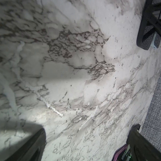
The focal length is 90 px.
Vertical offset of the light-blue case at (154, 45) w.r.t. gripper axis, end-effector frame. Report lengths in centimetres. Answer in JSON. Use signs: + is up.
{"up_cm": 6.1}
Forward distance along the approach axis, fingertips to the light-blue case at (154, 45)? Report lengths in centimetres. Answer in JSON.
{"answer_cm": 21.3}
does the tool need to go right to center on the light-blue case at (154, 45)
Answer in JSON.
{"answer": true}
